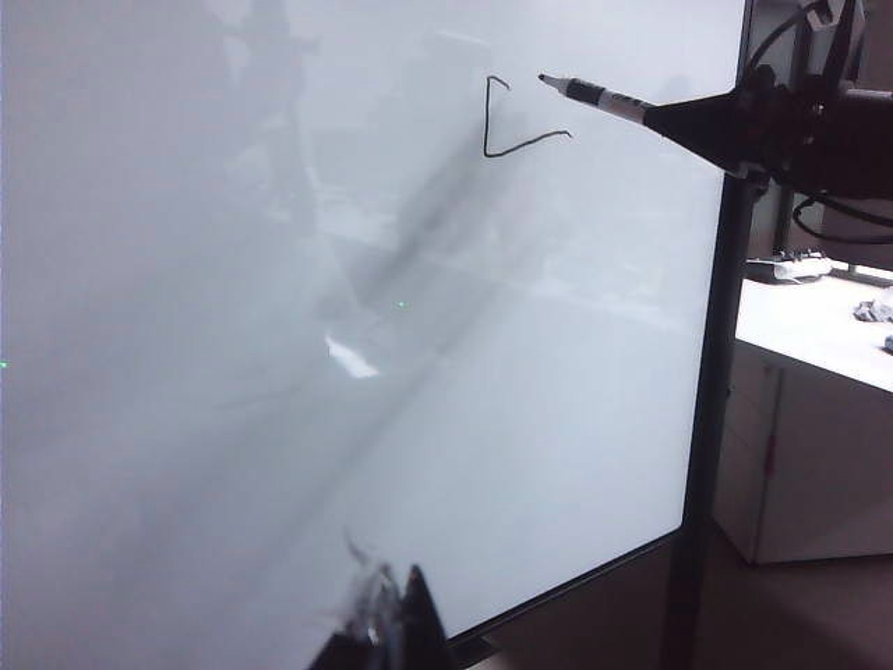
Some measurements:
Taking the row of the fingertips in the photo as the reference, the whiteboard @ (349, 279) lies above it.
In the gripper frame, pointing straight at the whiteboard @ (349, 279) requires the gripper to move down.
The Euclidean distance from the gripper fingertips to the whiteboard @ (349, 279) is 38 centimetres.
